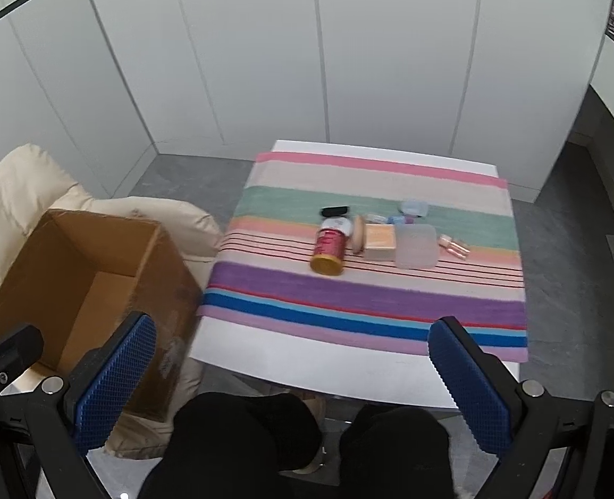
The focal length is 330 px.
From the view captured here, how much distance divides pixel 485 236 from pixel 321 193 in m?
0.340

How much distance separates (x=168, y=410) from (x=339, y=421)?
1.726ft

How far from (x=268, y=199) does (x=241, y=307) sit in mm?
238

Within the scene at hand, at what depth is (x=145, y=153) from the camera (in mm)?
1410

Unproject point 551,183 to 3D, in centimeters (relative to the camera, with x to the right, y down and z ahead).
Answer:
(113.9, -27.4, 118.3)

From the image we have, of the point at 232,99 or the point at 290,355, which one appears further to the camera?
the point at 232,99

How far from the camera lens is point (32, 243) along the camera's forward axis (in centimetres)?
44.3

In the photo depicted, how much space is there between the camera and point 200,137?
1.334 m

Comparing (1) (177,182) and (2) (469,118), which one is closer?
(2) (469,118)

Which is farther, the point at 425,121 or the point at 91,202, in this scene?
the point at 425,121

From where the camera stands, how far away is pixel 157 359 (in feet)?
1.440

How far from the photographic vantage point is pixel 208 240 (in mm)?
609

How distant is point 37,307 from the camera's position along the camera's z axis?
46.3 cm

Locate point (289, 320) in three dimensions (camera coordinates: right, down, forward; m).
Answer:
(-0.027, 0.115, 0.520)

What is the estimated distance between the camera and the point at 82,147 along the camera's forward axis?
1.017 metres

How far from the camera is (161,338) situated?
44.3 cm

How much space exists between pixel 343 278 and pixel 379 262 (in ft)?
0.236
